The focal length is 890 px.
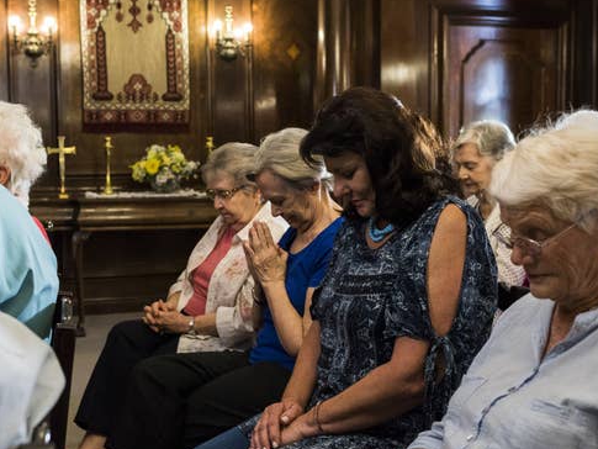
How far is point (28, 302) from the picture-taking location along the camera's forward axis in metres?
1.99

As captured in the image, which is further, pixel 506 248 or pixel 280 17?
pixel 280 17

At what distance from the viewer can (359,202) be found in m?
2.04

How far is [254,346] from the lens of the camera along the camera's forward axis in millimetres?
2694

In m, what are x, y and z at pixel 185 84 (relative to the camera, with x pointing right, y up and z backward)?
(-0.83, 1.03, -6.48)

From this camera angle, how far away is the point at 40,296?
6.59 feet

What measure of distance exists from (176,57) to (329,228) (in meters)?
4.29

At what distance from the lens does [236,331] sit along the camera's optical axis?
2.82 metres

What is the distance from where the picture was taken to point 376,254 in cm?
197

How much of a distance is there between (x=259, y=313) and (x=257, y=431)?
22.8 inches

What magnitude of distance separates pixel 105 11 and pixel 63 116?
811mm

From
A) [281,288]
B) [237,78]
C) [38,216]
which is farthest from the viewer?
[237,78]

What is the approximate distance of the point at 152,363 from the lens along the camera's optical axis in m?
2.61

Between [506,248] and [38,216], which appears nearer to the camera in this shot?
[506,248]

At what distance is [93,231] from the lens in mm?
5571

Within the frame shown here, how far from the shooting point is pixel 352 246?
2.07m

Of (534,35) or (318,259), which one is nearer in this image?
(318,259)

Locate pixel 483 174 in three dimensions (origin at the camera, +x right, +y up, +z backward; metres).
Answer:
(0.78, 0.21, -3.77)

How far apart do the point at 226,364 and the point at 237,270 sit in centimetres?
36

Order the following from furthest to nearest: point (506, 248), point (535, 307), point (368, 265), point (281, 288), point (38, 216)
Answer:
point (38, 216) > point (506, 248) > point (281, 288) > point (368, 265) > point (535, 307)

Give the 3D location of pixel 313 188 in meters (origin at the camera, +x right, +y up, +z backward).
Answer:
(0.04, 0.10, -2.53)

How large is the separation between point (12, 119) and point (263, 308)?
1.02 m

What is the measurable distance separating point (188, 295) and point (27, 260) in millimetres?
1271
